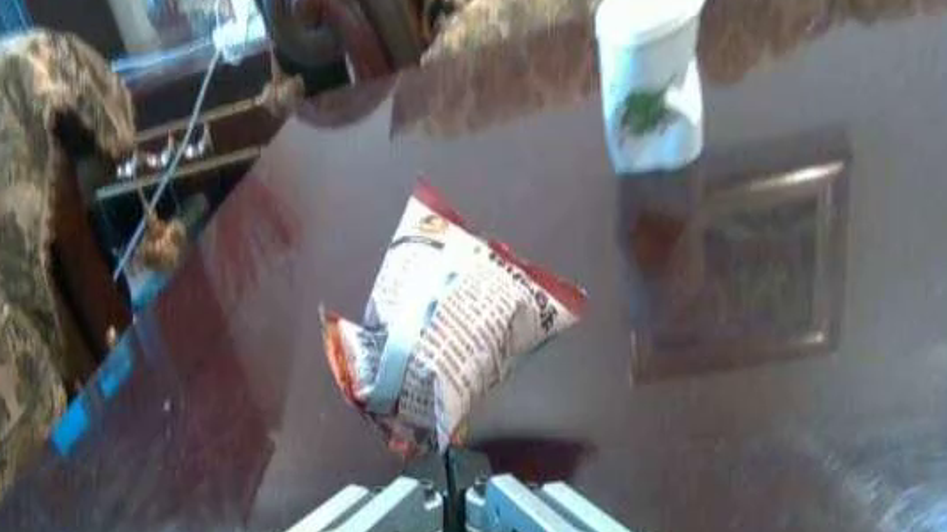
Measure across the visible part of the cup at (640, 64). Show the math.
True span: about 5.3 cm
Opposite edges: (600, 63), (695, 67)
Span in pixels = sqrt((695 - 600)^2 + (67 - 63)^2) = 95 px
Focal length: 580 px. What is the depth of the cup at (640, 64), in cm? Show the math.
Distance = focal length * true span / span in pixels = 580 * 5.3 / 95 = 32.4 cm
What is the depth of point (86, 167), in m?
0.88
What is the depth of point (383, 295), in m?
0.21
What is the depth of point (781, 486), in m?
0.19
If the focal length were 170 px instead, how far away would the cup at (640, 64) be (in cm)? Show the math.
Distance = focal length * true span / span in pixels = 170 * 5.3 / 95 = 9.5 cm
